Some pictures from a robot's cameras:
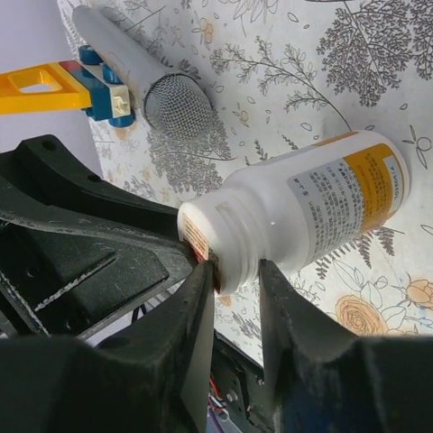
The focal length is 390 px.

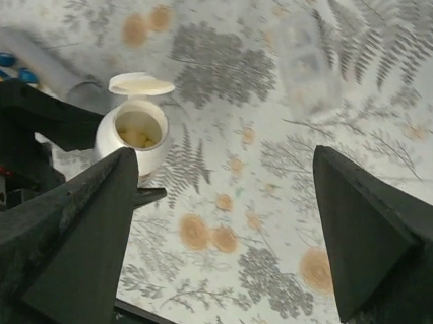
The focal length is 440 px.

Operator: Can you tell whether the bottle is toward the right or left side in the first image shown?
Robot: right
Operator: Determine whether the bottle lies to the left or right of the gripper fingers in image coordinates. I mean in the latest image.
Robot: left
